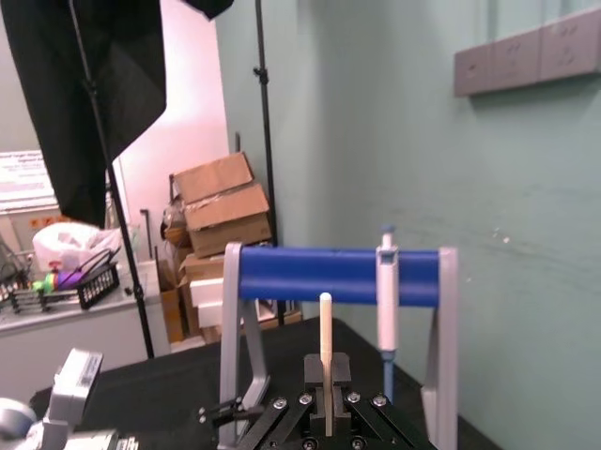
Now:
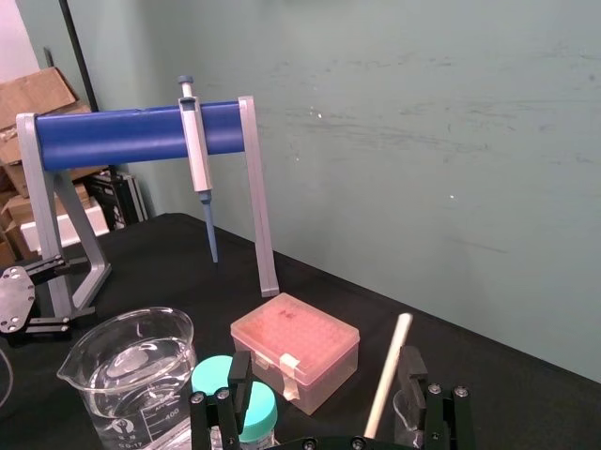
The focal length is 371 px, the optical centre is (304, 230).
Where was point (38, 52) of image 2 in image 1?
[230, 136]
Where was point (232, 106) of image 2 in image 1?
[431, 257]
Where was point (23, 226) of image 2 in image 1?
[192, 283]
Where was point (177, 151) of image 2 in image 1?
[366, 297]
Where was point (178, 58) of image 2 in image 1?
[351, 157]
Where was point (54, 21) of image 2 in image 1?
[248, 113]
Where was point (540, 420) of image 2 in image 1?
out of view
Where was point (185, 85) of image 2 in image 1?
[385, 235]
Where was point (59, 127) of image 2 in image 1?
[260, 259]
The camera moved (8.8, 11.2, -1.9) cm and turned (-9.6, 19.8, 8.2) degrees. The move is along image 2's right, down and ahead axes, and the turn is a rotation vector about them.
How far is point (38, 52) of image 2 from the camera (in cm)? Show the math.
In image 1: (230, 136)
Lens distortion: small
With the camera's turn undone = (230, 136) rotated by (9.6, -19.8, -8.2) degrees = (48, 70)
Disparity in y = 70 - 52 = 18 px
Pixels from centre = 70 - 230 = -160 px
Depth = (focal length * move down - pixels from centre * move ahead) / disparity = (371 * 11.2 - (-160) * (-1.9)) / 18 = (4155.2 - 304) / 18 = 3851.2 / 18 = 214.0 cm
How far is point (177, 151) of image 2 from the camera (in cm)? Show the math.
In image 1: (366, 297)
Lens distortion: small
With the camera's turn undone = (366, 297) rotated by (9.6, -19.8, -8.2) degrees = (241, 234)
Disparity in y = 234 - 151 = 83 px
Pixels from centre = 234 - 230 = 4 px
Depth = (focal length * move down - pixels from centre * move ahead) / disparity = (371 * 11.2 - 4 * (-1.9)) / 83 = (4155.2 - (-7.6)) / 83 = 4162.8 / 83 = 50.2 cm
